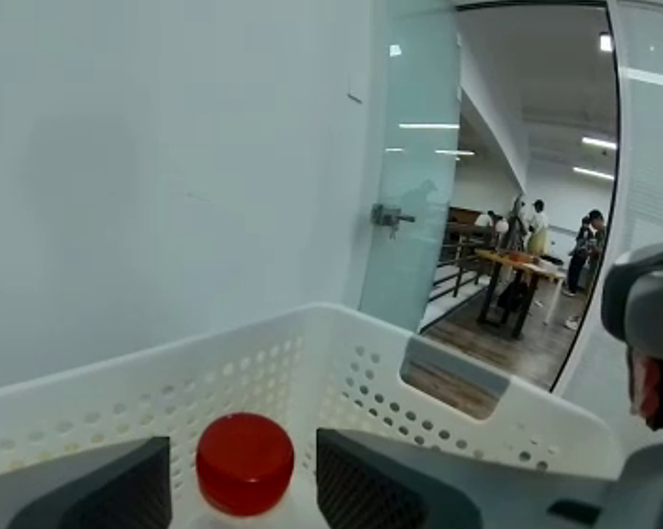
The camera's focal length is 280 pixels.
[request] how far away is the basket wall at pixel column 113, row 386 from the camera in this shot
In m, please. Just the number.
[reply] 0.120
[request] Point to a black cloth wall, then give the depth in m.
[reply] no black cloth wall visible
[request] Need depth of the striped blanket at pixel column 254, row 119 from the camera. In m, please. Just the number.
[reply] not in view
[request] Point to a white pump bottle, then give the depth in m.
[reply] not visible
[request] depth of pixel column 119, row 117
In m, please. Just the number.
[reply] 0.451
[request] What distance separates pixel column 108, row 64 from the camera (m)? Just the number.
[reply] 0.403
